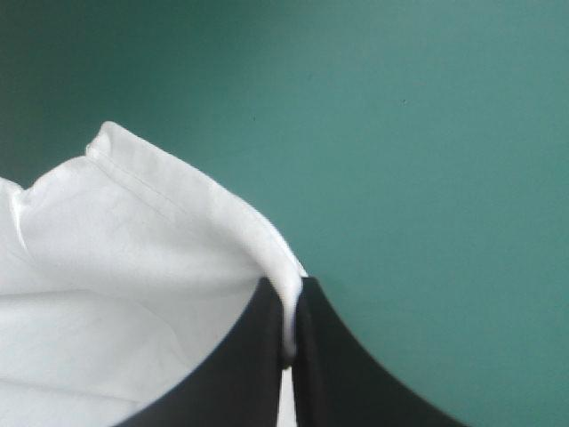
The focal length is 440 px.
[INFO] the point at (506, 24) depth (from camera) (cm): 33
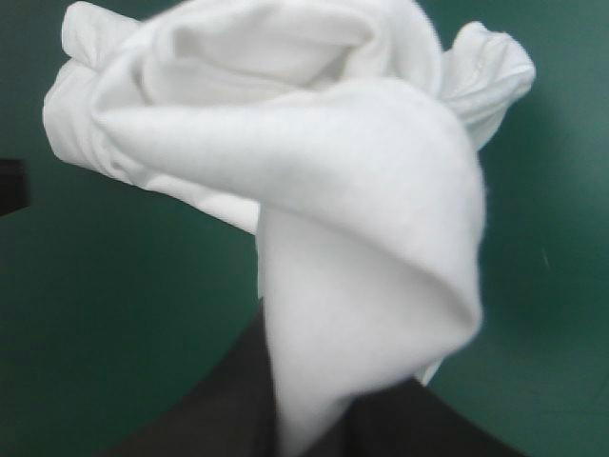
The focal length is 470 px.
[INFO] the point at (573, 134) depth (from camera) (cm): 22
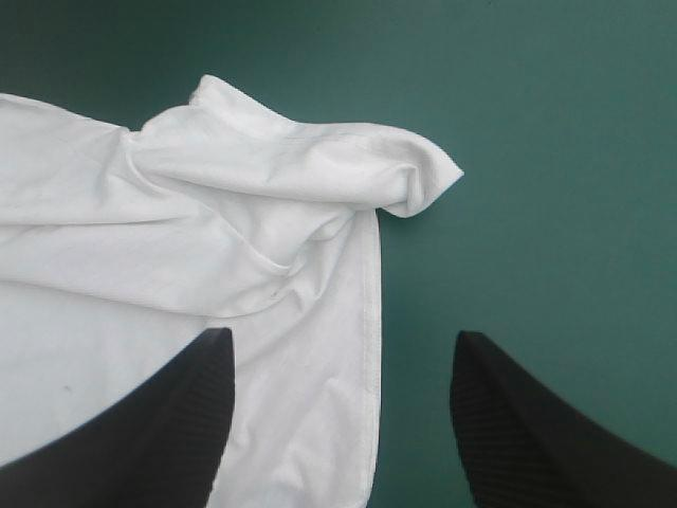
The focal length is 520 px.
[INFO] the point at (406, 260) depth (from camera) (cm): 32
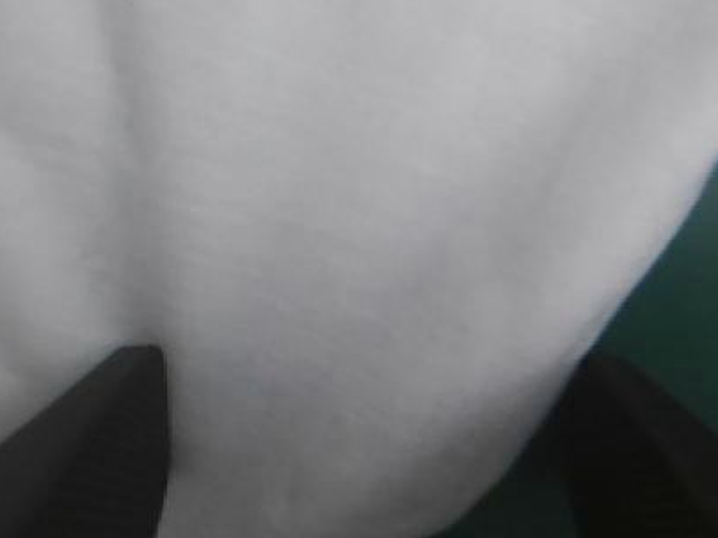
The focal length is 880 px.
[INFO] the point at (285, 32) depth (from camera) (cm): 11
